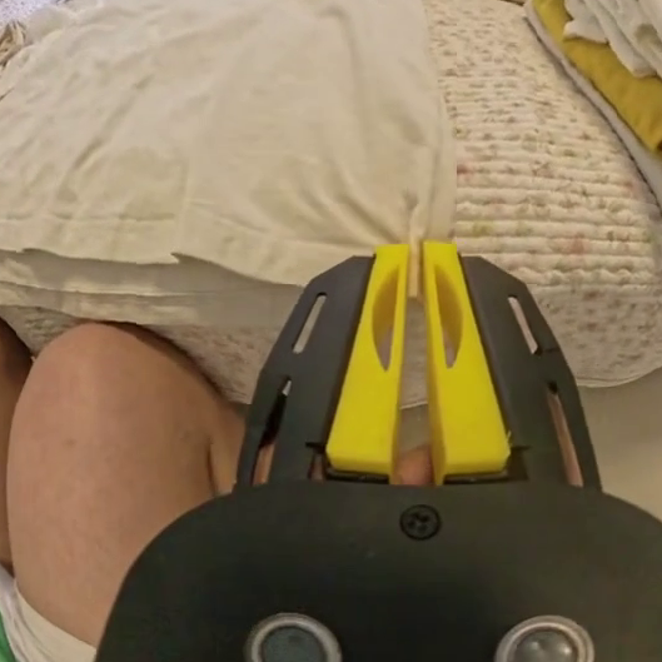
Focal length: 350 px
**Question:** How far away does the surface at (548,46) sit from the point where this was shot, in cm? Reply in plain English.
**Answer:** From the viewpoint of this photo, the surface at (548,46) is 22.6 centimeters away.

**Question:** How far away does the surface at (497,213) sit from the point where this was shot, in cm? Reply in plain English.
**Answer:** From the viewpoint of this photo, the surface at (497,213) is 17.6 centimeters away.

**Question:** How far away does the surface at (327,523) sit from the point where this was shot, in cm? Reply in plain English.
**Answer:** From the viewpoint of this photo, the surface at (327,523) is 5.4 centimeters away.

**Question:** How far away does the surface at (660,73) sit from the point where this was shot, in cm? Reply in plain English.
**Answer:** From the viewpoint of this photo, the surface at (660,73) is 11.5 centimeters away.

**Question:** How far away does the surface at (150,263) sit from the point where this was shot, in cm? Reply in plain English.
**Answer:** From the viewpoint of this photo, the surface at (150,263) is 21.1 centimeters away.

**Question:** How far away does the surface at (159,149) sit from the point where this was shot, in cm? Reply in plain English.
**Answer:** From the viewpoint of this photo, the surface at (159,149) is 21.7 centimeters away.

